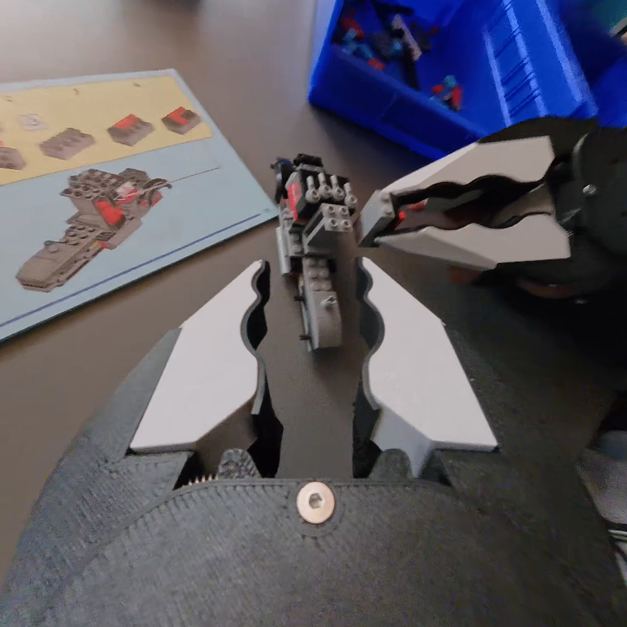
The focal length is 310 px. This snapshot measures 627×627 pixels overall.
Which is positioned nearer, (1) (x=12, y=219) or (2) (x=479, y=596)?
(2) (x=479, y=596)

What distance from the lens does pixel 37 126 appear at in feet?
0.51

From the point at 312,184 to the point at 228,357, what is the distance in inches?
4.60

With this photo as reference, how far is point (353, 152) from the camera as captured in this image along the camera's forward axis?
25.7cm

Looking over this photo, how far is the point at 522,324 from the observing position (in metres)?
0.28

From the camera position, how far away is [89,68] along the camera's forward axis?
0.18 meters

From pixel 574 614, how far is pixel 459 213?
0.714 feet

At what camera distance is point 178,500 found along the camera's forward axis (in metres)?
0.05

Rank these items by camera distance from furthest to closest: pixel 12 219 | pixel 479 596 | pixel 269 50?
1. pixel 269 50
2. pixel 12 219
3. pixel 479 596

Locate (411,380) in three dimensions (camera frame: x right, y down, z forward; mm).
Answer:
(24, 16, 78)

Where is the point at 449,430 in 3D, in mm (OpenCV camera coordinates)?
(29, 24, 67)

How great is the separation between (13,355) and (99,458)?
0.11 metres

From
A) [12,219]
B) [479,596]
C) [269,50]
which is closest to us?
[479,596]

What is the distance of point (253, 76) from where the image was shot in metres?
0.23

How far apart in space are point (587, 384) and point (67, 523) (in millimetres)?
391

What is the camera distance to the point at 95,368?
14.1 centimetres

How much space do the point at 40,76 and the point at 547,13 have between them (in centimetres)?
42.1

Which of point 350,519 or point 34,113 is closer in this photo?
point 350,519

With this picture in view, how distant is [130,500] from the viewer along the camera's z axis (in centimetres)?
5.6

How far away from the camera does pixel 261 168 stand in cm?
21.2

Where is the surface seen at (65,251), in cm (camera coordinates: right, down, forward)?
(-12.0, -3.0, 14.7)

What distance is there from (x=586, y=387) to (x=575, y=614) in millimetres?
340
